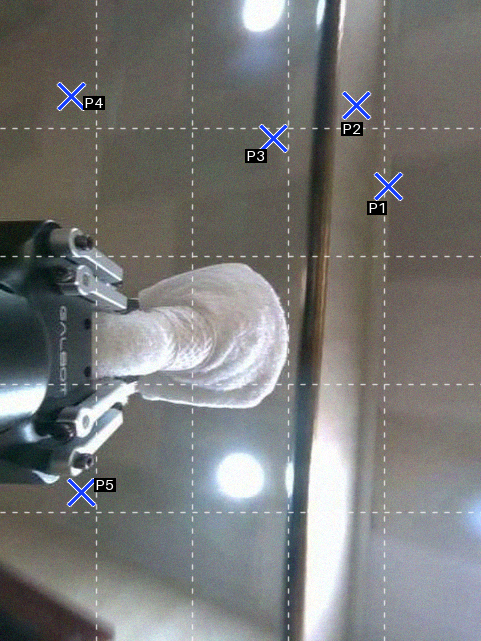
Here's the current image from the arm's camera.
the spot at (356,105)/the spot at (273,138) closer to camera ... The spot at (356,105)
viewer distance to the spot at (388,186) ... 78.6 centimeters
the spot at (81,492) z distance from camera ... 118.2 centimeters
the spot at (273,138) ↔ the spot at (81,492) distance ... 127.2 centimeters
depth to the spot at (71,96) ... 126.7 centimeters
